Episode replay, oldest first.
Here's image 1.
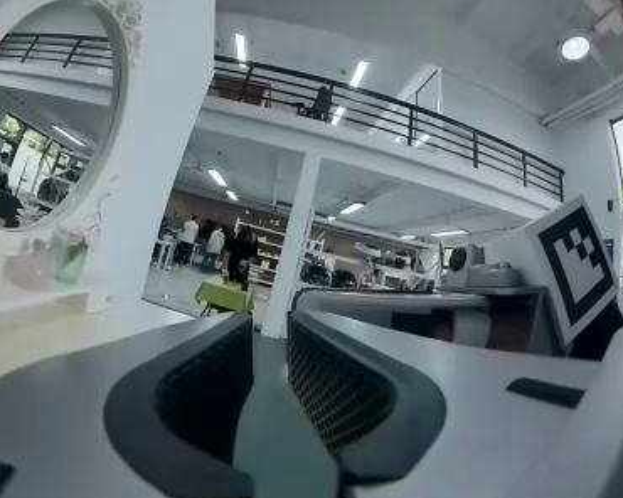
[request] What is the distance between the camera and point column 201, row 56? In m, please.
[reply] The depth is 0.96 m.
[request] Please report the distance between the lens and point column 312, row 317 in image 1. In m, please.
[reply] About 0.11 m from the camera.
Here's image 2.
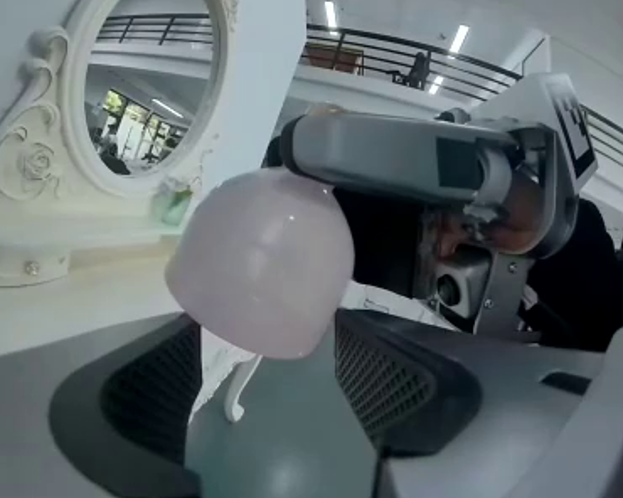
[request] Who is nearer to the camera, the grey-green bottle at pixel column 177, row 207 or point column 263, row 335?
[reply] That's point column 263, row 335.
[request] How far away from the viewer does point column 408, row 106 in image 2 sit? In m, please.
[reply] Maybe 2.70 m.
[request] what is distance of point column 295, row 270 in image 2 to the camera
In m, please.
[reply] 0.09 m.
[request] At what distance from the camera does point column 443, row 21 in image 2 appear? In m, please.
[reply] Looks like 3.10 m.
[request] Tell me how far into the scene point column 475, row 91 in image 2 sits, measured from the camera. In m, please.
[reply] The depth is 2.90 m.
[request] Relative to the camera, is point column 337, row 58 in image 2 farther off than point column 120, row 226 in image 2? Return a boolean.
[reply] true
